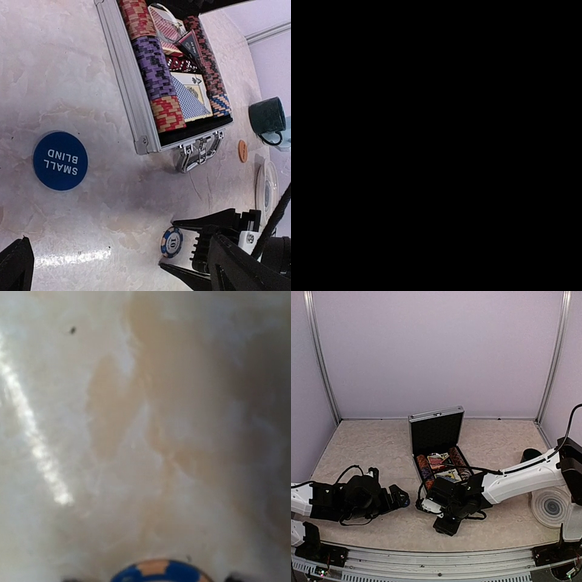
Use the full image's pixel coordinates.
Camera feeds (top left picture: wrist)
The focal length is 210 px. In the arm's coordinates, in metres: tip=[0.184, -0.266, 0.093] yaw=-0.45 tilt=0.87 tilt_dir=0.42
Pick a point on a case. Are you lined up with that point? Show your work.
Case: pixel (125, 73)
Going straight down, the gripper lands at: (53, 223)
Gap right in the image ≈ 0.067 m
Gap up in the image ≈ 0.144 m
Image right, in the arm's axes = (cos(yaw), sin(yaw)) = (cos(-0.45), sin(-0.45)) = (0.900, -0.435)
Image up, in the arm's axes = (-sin(yaw), cos(yaw)) = (0.435, 0.900)
Move = gap right × image right + gap up × image up = 0.067 × (0.900, -0.435) + 0.144 × (0.435, 0.900) = (0.123, 0.100) m
Goal = tip + move = (0.184, -0.266) + (0.123, 0.100) = (0.307, -0.166) m
Length of the move = √(0.123² + 0.100²) = 0.159 m
Lined up (within 0.02 m)? 0.159 ≥ 0.02, so no
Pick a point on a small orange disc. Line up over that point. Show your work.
Small orange disc: pixel (243, 151)
Going straight down, the gripper lands at: (53, 223)
Gap right in the image ≈ 0.395 m
Gap up in the image ≈ 0.085 m
Image right, in the arm's axes = (cos(yaw), sin(yaw)) = (cos(-0.45), sin(-0.45)) = (0.900, -0.435)
Image up, in the arm's axes = (-sin(yaw), cos(yaw)) = (0.435, 0.900)
Move = gap right × image right + gap up × image up = 0.395 × (0.900, -0.435) + 0.085 × (0.435, 0.900) = (0.392, -0.095) m
Goal = tip + move = (0.184, -0.266) + (0.392, -0.095) = (0.576, -0.361) m
Length of the move = √(0.392² + (-0.095)²) = 0.403 m
Already lined up (within 0.02 m)? 0.403 ≥ 0.02, so no
